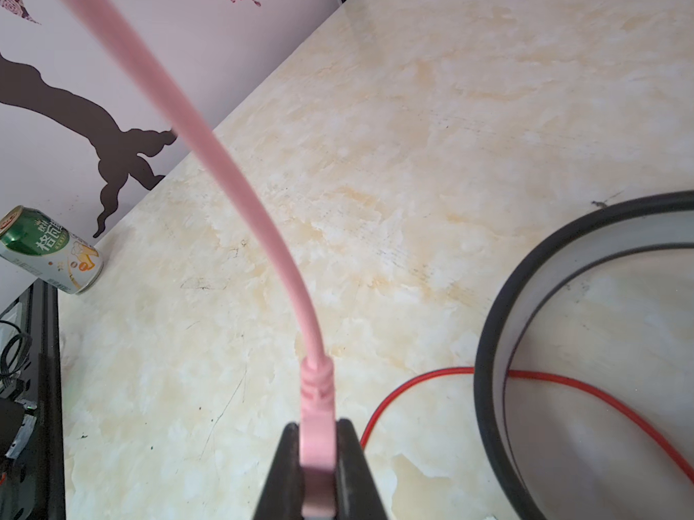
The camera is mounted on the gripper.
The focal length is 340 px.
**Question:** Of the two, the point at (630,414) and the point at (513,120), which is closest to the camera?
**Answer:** Depth-wise, of the point at (630,414) and the point at (513,120), the nearer is the point at (630,414).

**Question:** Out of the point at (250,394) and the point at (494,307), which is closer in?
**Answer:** Depth-wise, of the point at (250,394) and the point at (494,307), the nearer is the point at (494,307).

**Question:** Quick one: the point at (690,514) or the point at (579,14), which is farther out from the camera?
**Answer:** When the point at (579,14) and the point at (690,514) are compared by camera distance, the farther is the point at (579,14).

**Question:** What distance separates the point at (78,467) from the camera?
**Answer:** Measured from the camera, the point at (78,467) is 0.286 m away.

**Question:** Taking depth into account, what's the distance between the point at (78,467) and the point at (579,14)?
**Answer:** Taking depth into account, the point at (78,467) and the point at (579,14) are 0.589 m apart.

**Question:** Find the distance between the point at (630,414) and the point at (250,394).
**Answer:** The distance separating the point at (630,414) and the point at (250,394) is roughly 0.218 m.

